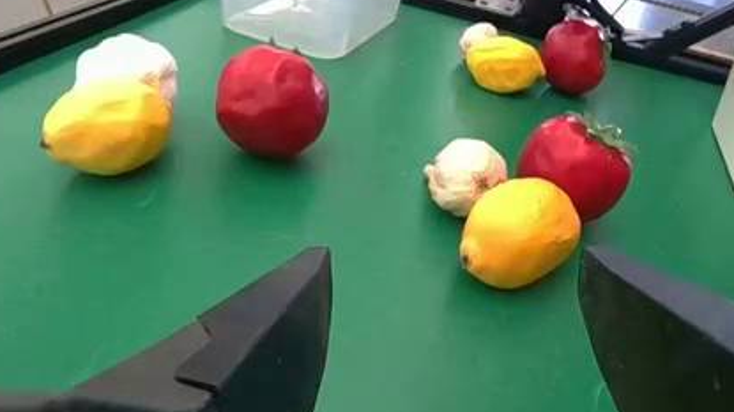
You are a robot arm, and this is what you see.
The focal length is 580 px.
Question: If I tell the robot to shift its gripper rightward in the camera frame, will that help it reach the red fruit at (271, 103)? Return JSON.
Answer: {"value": "no"}

Question: In the image, which direction should the lemon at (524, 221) be nudged to increase its distance from the red fruit at (271, 103), right or left? Return JSON.
Answer: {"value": "right"}

Question: If you cut the photo in half but wanted to keep the lemon, which half would you keep, right or left? Return JSON.
Answer: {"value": "right"}

